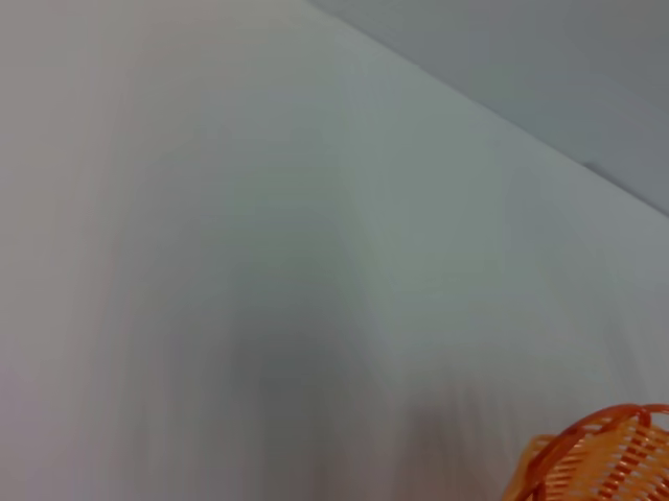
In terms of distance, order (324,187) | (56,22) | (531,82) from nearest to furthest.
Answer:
(56,22) < (324,187) < (531,82)

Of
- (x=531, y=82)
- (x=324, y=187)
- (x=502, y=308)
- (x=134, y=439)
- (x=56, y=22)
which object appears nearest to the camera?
(x=134, y=439)

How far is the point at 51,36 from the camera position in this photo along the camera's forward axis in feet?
0.711

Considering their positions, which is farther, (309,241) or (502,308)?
(502,308)

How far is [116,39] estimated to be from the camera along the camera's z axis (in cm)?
23.5

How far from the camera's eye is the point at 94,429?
17.3cm

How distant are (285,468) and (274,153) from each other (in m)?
0.126

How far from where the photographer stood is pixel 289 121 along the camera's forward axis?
282mm

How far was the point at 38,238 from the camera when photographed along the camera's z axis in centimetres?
18.5

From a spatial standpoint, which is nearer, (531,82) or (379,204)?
(379,204)

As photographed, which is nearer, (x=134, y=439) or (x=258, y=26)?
(x=134, y=439)

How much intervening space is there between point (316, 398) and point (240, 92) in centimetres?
13.0

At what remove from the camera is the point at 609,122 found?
0.449 m

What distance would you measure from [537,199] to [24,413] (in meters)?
0.341

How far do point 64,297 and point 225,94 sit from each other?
0.116m

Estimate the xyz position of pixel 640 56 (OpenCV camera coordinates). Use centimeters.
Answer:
(18.9, -11.9, 38.9)

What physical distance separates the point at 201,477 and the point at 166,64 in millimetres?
153

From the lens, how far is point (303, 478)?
0.211m

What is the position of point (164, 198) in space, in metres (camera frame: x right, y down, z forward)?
(-0.056, -0.019, 0.220)

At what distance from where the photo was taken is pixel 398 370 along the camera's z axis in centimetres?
26.3

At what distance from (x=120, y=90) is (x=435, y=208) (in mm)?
170

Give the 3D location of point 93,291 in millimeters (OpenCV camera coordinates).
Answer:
(-69, 11, 189)

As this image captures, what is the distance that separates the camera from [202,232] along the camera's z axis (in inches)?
8.85
